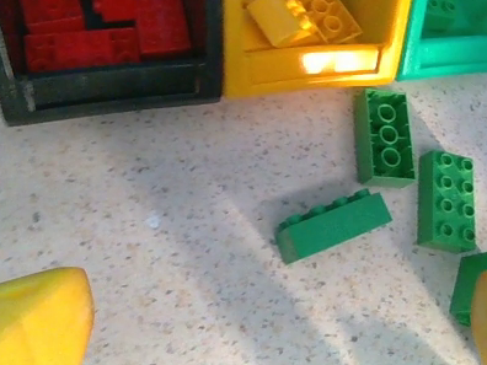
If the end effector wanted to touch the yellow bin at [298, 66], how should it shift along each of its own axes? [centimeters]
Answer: 1.0 centimeters to the right / 3.3 centimeters down / 21.5 centimeters forward
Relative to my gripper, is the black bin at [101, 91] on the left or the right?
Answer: left
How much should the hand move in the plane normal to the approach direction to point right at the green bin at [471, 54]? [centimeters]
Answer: 13.6 centimeters to the right / 4.1 centimeters down
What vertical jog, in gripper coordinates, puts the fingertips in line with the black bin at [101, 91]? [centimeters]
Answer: 3.4 centimeters down
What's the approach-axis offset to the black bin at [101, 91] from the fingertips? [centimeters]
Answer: 17.5 centimeters
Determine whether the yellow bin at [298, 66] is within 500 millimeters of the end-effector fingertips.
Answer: yes
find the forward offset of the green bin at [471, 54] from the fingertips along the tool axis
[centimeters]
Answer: 26.4 centimeters
